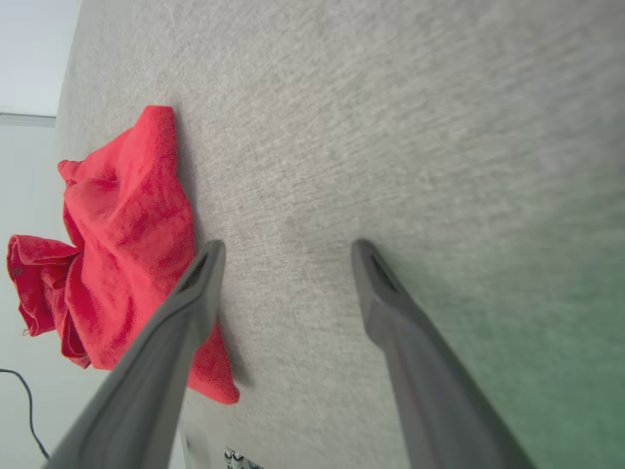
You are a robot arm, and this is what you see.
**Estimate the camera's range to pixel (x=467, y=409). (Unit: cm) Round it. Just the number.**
6

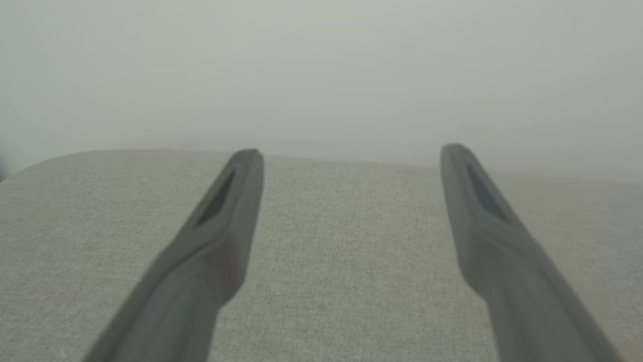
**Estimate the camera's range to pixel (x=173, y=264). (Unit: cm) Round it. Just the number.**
8

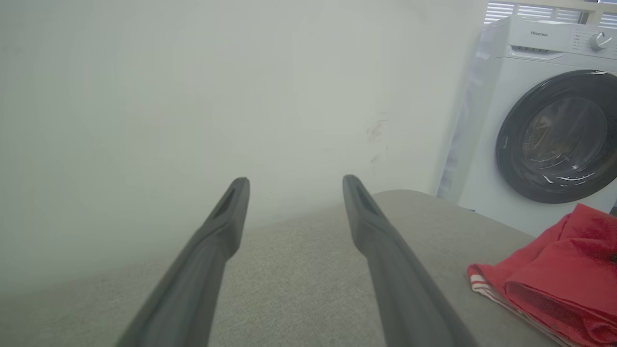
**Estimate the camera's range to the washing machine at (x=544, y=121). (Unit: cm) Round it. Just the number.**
82

